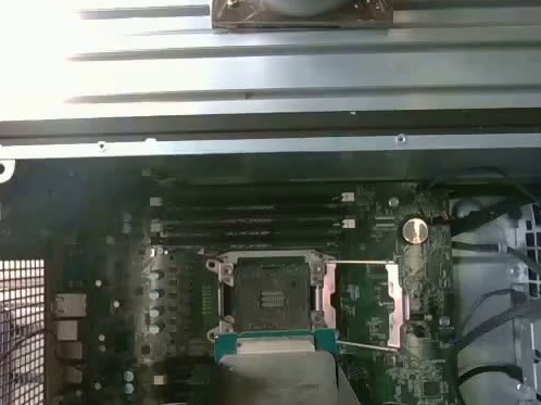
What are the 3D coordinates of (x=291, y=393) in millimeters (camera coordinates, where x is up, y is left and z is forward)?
(-69, -8, 154)

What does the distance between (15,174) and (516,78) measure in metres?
0.393

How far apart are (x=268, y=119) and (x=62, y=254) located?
0.709 feet

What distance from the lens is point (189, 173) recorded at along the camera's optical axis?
321mm

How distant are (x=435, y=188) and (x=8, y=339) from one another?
322 millimetres

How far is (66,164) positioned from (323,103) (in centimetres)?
23.0

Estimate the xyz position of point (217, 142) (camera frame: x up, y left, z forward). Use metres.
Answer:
(0.027, 0.024, 0.199)

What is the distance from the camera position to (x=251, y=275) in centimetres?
33.6

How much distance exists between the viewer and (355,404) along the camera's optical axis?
0.127m

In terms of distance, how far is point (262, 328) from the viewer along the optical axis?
331 millimetres

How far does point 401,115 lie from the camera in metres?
0.201

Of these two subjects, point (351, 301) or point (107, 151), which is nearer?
point (107, 151)

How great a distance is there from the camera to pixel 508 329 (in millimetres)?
354

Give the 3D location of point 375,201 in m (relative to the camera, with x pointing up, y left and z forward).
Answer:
(0.001, -0.083, 0.348)

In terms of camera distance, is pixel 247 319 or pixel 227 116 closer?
pixel 227 116

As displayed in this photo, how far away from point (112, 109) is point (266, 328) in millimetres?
231

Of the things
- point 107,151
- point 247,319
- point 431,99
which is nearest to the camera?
point 107,151

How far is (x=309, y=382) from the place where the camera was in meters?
0.154

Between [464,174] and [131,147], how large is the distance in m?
0.250

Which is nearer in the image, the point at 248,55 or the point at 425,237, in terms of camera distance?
the point at 425,237

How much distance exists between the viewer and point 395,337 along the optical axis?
0.292 meters

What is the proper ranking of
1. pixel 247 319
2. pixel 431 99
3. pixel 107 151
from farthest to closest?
pixel 431 99, pixel 247 319, pixel 107 151

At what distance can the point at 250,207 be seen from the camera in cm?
34.4
